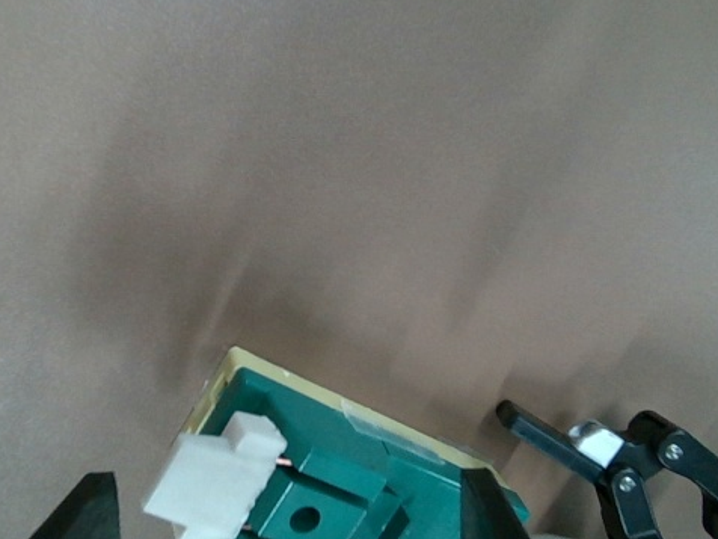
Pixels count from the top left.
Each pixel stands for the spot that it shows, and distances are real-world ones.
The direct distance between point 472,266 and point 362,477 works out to 8.5 cm.
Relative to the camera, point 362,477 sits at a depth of 16.3 cm.
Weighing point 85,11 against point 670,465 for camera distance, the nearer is point 85,11.
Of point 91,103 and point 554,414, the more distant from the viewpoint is point 554,414.
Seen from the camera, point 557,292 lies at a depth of 22.4 cm.
